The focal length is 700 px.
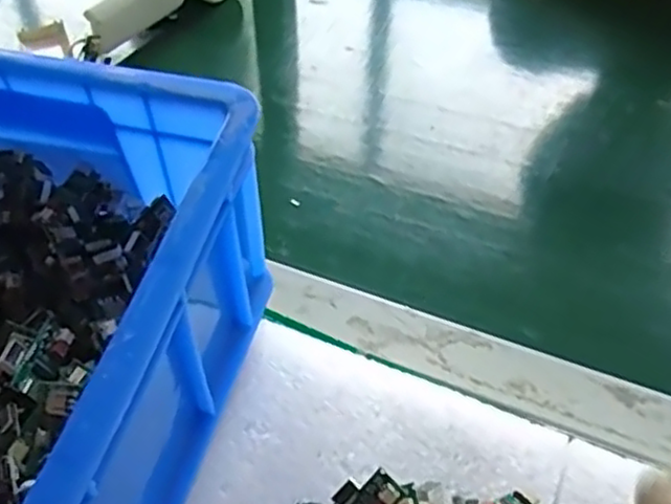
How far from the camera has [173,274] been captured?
235 millimetres

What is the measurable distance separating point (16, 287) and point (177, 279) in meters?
0.12

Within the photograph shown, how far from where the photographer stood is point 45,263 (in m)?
0.32

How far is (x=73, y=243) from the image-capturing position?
32.1 centimetres

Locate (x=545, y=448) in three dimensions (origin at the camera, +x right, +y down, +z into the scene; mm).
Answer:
(91, 86, 325)

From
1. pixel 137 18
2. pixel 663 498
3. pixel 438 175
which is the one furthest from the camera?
pixel 137 18

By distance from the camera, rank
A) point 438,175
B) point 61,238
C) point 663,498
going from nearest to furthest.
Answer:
point 663,498 → point 61,238 → point 438,175

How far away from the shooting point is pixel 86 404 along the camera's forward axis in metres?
0.20

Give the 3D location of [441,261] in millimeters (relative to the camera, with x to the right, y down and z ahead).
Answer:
(64, 5, 441)

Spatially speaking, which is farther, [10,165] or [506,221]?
[506,221]

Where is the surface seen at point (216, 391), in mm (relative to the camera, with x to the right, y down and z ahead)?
(-57, 66, 334)

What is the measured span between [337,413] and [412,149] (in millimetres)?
234

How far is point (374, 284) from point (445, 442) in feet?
0.41

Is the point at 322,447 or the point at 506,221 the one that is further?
the point at 506,221

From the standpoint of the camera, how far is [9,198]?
12.95 inches

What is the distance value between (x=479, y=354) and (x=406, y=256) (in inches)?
3.12

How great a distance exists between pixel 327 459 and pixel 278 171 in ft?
0.73

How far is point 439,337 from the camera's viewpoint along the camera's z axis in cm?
40.2

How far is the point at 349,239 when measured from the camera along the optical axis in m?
0.46

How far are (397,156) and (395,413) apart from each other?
0.722ft

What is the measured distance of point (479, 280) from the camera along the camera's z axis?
42.8cm

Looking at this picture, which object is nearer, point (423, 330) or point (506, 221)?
point (423, 330)

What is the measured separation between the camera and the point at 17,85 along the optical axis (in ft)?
1.03
